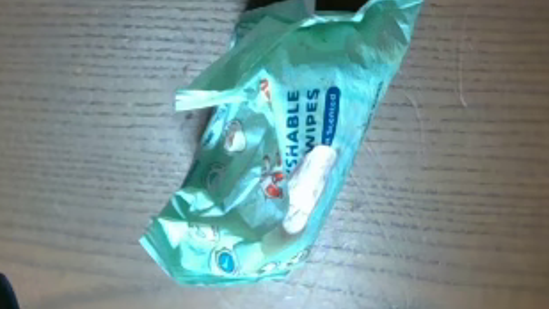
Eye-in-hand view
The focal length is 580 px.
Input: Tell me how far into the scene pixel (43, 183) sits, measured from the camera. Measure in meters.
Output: 0.24 m
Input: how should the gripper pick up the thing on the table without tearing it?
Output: gently, by the thicker middle
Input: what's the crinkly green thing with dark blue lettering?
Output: a soft pack of wipes
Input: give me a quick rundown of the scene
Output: A crumpled, pale green plastic wipes pack lies at an angle on a wood-grain surface. It has dark blue lettering and small red and white pictures on it. The surface around it is mostly clear, with dark shapes at the top and lower left edges of the frame.
